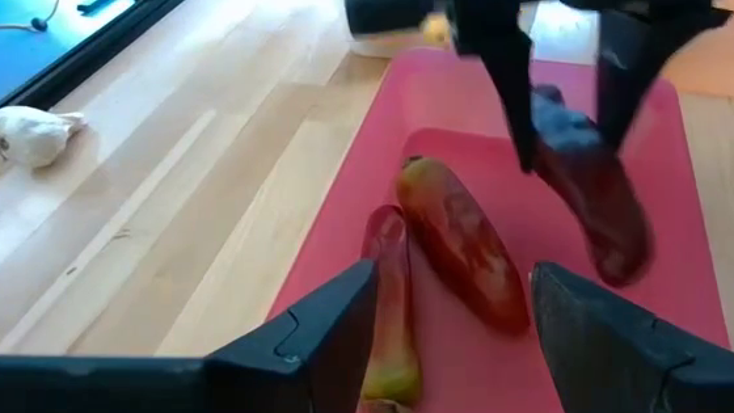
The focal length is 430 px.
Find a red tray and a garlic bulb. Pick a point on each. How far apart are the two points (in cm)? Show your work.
Red tray: at (433, 118), depth ≈ 34.4 cm
Garlic bulb: at (28, 133), depth ≈ 31.7 cm
Difference across the image ≈ 30.7 cm
Depth difference = 34.4 − 31.7 = 2.7 cm
Total distance = √(difference across the image² + depth difference²) = √(30.7² + 2.7²) = 30.8 cm
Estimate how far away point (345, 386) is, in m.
0.08
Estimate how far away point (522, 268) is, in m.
0.27
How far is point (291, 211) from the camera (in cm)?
30.6
